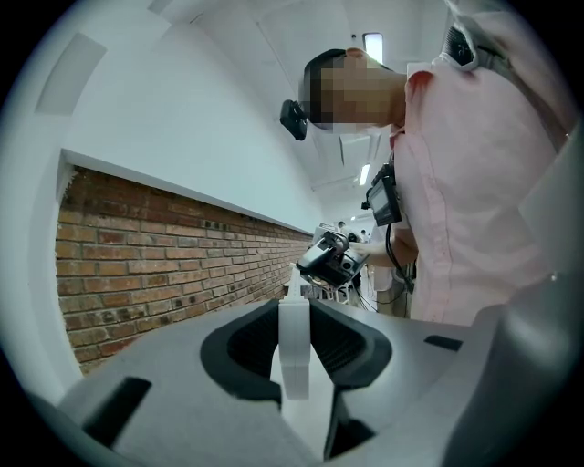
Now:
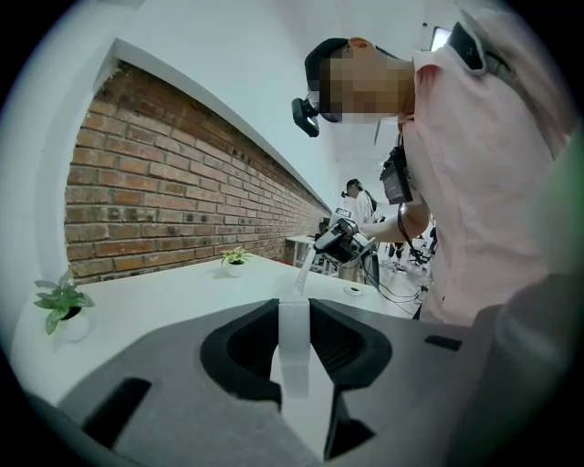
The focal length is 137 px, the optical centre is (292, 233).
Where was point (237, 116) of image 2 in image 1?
[198, 193]
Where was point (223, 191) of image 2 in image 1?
[205, 267]
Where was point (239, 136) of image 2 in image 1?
[207, 207]
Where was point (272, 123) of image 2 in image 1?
[237, 185]
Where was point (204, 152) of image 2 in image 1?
[177, 235]
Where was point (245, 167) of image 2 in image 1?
[222, 234]
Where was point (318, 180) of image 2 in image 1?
[299, 217]
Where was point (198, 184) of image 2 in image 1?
[178, 269]
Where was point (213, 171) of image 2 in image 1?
[191, 251]
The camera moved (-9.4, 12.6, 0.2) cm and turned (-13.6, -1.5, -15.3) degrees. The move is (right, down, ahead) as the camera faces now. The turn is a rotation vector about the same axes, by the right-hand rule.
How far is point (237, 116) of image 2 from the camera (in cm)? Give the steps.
Match in image 1: (198, 193)
Lens distortion: too large to triangulate
Depth by eye ~ 51.2 cm
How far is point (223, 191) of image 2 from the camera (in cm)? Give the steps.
Match in image 1: (205, 267)
Lens distortion: too large to triangulate
Depth by eye ~ 70.3 cm
